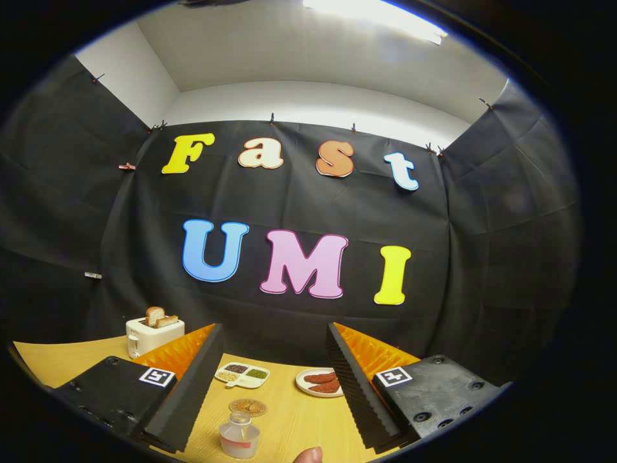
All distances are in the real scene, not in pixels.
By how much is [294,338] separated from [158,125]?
6.227ft

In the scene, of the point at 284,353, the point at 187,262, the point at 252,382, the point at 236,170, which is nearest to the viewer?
the point at 252,382

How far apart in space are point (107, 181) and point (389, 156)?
1.675 metres

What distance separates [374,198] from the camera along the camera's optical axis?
0.987 m

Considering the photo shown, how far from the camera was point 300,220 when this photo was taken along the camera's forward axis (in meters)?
0.920

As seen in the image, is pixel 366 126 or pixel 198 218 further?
pixel 366 126

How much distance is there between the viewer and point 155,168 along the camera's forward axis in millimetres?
979

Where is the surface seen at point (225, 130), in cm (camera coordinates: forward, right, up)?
(109.0, -48.9, 73.0)

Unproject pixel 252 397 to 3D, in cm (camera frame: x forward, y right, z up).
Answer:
(36.4, -12.6, -49.3)

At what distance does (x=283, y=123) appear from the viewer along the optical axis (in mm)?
1126

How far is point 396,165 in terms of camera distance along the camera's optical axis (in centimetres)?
108.4

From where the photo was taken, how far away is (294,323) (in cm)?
78.4

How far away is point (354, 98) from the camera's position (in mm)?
1358

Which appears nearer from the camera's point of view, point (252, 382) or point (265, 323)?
point (252, 382)

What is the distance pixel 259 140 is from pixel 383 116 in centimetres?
98.9

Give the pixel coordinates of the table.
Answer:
(306, 418)

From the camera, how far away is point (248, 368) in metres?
0.552

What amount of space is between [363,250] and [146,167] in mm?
1371
